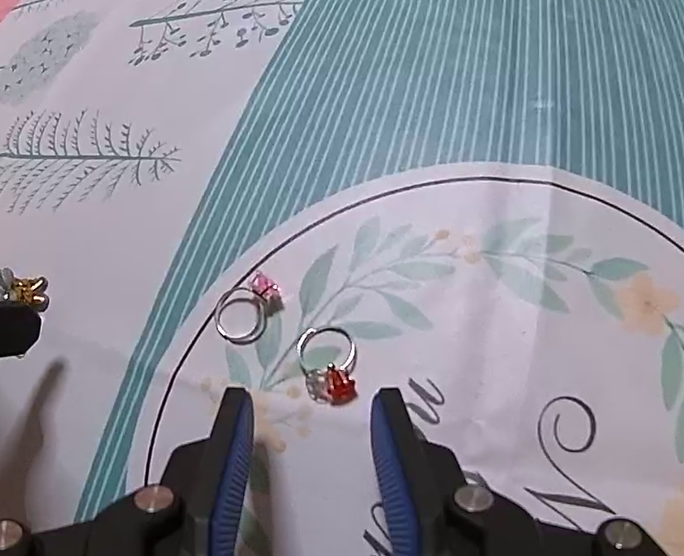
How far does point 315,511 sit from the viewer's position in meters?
0.124

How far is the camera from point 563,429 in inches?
4.77

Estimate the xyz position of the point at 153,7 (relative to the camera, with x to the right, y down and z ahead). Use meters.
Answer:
(-0.109, -0.160, 0.253)

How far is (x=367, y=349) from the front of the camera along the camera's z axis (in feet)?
0.464

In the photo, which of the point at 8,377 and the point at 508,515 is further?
the point at 8,377

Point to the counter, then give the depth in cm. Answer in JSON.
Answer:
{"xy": [514, 74], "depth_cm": 17.8}

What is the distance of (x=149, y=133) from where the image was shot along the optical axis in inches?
7.84

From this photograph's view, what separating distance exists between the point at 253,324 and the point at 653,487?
0.414 ft

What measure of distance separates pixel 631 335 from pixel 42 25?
39.4 centimetres

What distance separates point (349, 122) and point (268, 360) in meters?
0.092

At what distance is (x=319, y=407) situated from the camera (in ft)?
0.448

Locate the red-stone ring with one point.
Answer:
(330, 363)

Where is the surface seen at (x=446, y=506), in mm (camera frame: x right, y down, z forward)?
(18, 39, 79)

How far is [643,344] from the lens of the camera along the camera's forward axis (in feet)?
0.413

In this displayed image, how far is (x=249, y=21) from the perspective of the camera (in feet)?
0.729

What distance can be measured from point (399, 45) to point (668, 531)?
0.200 metres

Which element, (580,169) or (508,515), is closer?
(508,515)

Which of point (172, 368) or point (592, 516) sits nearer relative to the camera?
point (592, 516)

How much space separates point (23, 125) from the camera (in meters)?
0.227
